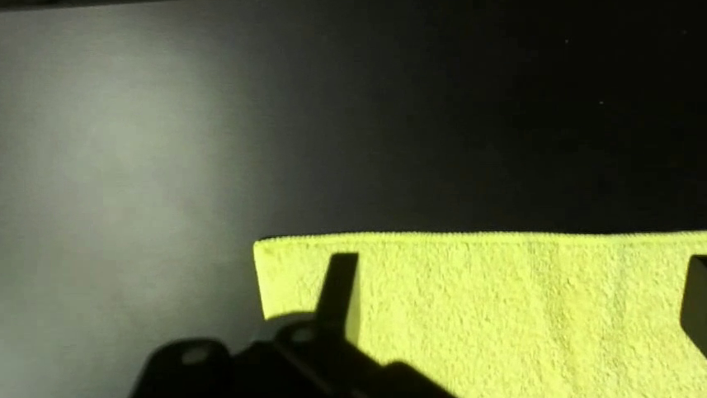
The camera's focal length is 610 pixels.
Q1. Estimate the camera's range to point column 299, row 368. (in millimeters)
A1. 107 mm

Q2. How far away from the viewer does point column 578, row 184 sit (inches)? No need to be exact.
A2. 13 in

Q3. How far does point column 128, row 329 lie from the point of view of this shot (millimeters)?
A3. 413 mm

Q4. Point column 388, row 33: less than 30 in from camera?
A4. yes

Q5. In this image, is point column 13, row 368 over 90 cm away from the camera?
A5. no

